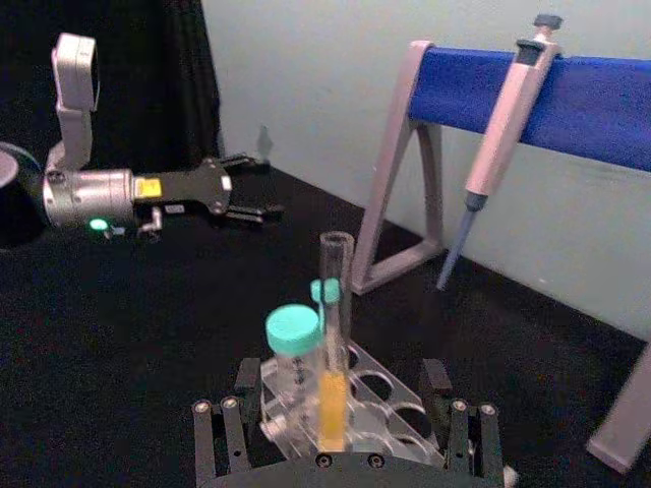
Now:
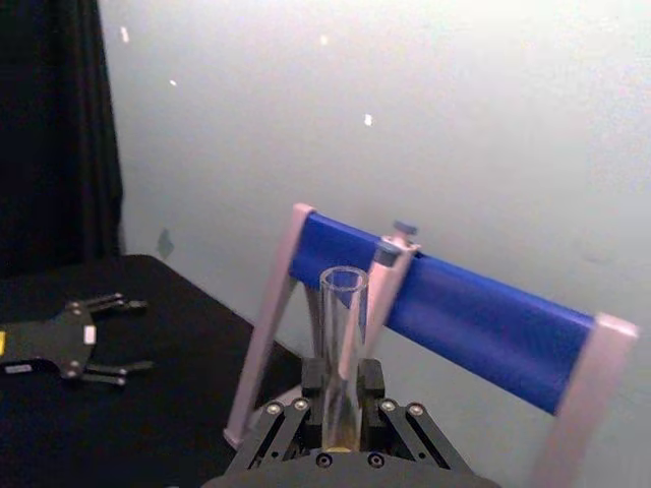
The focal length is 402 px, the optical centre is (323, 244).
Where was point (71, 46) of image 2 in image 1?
out of view
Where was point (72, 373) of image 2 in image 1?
[218, 211]
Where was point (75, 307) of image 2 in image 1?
[210, 162]
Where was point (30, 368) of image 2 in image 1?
[183, 209]
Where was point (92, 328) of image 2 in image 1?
[227, 178]
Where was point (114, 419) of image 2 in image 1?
[248, 273]
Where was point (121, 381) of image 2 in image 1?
[259, 220]
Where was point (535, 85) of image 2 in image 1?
out of view
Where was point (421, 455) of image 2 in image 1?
on the gripper
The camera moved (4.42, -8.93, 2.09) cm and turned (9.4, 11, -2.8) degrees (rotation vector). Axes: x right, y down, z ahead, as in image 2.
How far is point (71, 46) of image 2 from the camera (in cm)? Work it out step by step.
Match in image 1: out of view, so can't triangulate
Depth by eye ≈ 80.0 cm
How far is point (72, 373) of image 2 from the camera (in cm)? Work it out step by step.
Match in image 1: (218, 211)
Lens distortion: small
With the camera's turn undone = (218, 211) rotated by (-9.4, -11, 2.8) degrees = (130, 270)
Parallax in y = 270 - 373 = -103 px
Pixels from centre = 270 - 244 = 26 px
Depth = (focal length * move down - pixels from centre * move ahead) / parallax = (402 * (-8.93) - 26 * 2.09) / (-103) = (-3589.86 - 54.34) / (-103) = -3644.2 / (-103) = 35.4 cm
